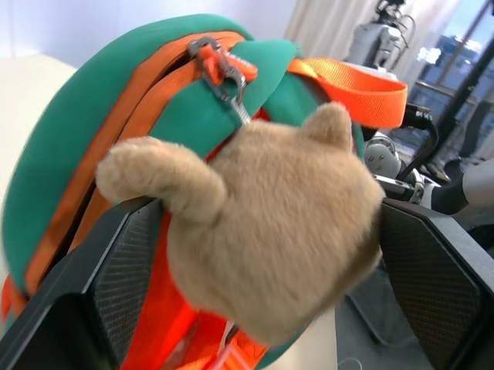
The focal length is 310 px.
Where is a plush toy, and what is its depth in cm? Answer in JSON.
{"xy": [273, 231], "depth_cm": 8.8}
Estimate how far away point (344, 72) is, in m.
0.190
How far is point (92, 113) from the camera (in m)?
0.125
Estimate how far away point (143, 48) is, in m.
0.131
